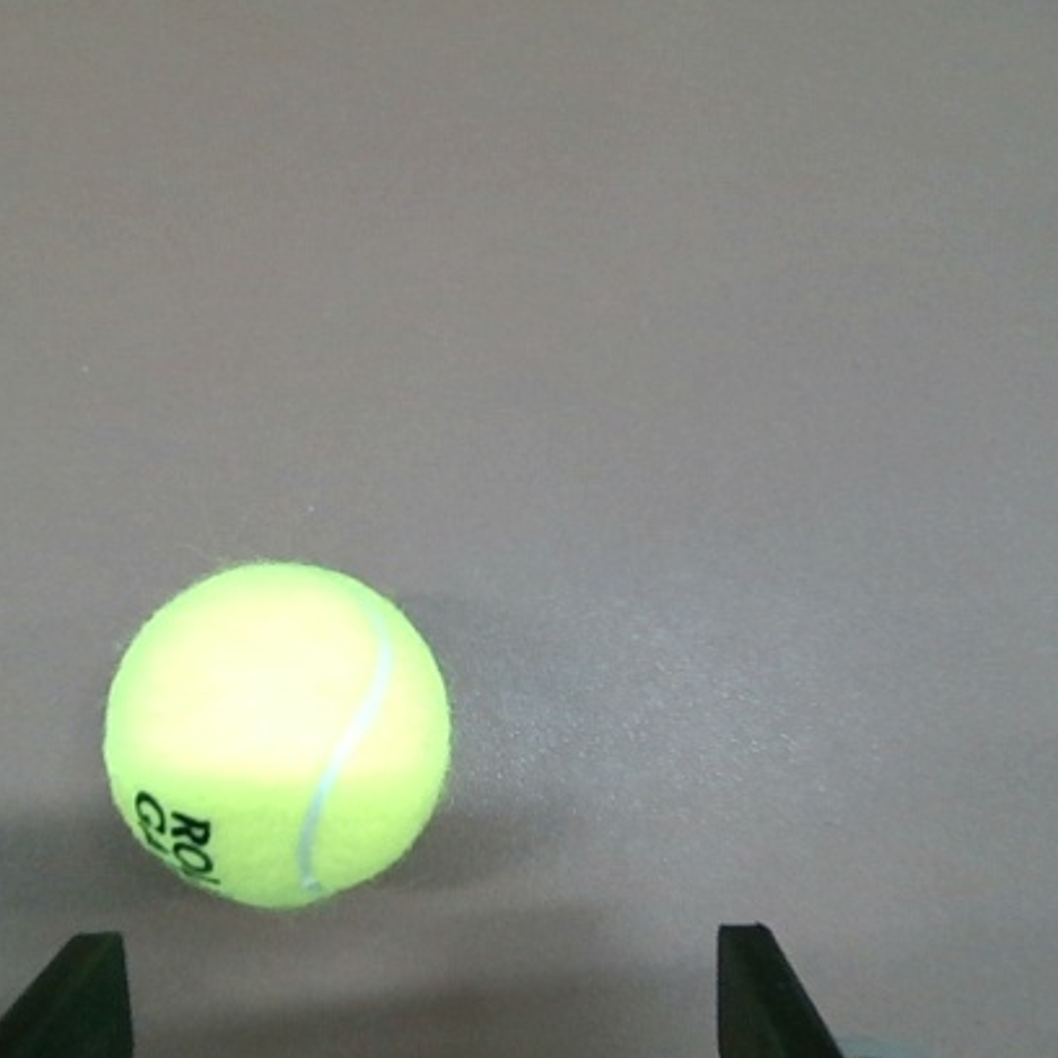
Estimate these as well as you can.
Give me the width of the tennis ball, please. 6.5 cm
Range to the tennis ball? 17.6 cm
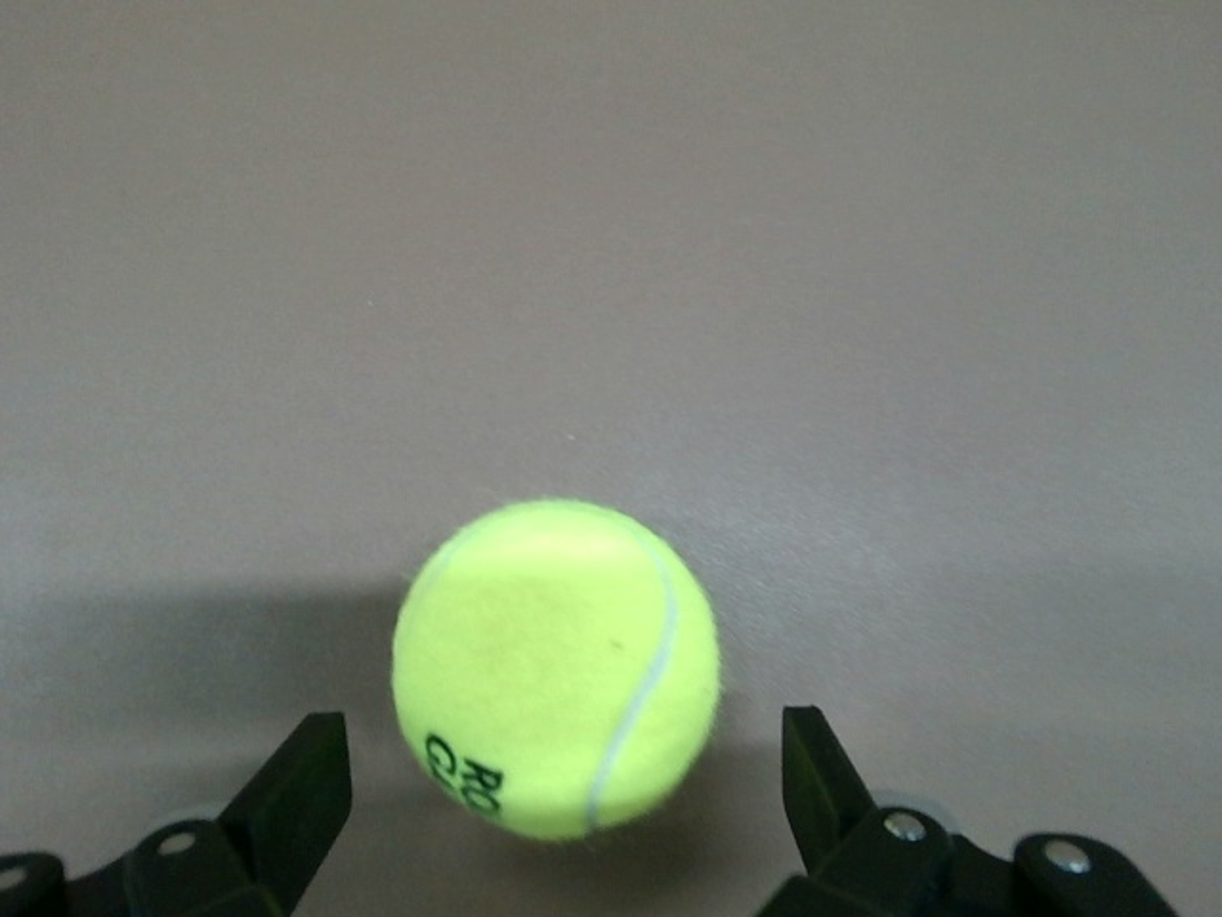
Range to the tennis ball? 13.0 cm
